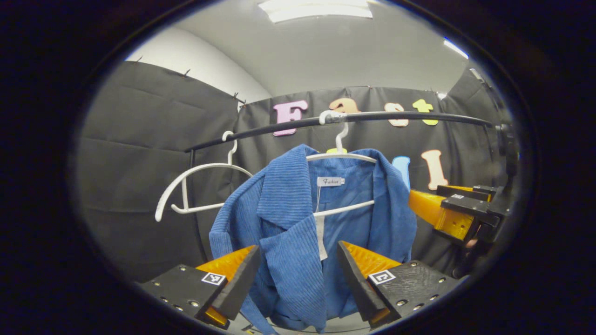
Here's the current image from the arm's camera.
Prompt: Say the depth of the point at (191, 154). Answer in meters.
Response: Close to 0.416 meters.

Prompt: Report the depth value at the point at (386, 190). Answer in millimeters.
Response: It's 245 millimeters away.

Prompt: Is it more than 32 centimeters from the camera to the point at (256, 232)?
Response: no

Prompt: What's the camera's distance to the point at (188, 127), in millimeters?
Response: Its depth is about 795 millimeters.

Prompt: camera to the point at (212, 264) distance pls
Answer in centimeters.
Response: Around 8.3 centimeters.

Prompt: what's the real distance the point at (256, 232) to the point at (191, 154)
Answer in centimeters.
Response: 42.6 centimeters or so.

